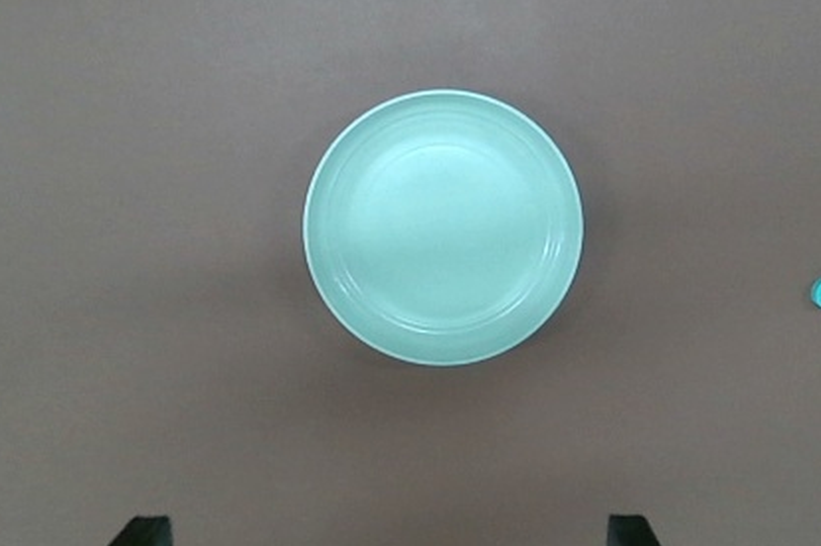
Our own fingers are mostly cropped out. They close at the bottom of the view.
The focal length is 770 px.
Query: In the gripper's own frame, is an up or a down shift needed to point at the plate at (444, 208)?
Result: Up.
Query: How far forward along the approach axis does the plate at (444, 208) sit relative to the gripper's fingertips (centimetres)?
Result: Approx. 40.2 cm.
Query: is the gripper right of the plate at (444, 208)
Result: no
